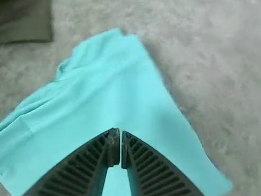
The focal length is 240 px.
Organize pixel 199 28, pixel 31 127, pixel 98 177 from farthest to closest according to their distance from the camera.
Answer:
pixel 199 28
pixel 31 127
pixel 98 177

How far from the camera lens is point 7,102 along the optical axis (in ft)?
0.661

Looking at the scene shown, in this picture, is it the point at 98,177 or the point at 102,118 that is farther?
the point at 102,118

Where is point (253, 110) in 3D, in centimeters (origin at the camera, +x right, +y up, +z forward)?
(11.7, -1.2, 22.6)

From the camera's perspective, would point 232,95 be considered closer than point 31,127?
No

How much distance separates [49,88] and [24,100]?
0.022 metres

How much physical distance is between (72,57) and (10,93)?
58mm

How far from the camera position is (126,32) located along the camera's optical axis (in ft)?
0.677

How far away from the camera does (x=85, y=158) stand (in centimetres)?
10.6

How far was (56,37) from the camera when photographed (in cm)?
20.0

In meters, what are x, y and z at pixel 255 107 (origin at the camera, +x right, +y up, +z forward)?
(0.119, -0.009, 0.225)

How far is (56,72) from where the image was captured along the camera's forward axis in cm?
20.3

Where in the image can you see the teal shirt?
[105, 96]

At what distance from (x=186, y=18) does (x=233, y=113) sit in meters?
0.099

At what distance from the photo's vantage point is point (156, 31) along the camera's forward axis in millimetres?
209

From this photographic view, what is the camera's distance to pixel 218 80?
219mm

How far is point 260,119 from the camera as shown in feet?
0.745

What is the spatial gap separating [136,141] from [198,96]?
0.383 feet
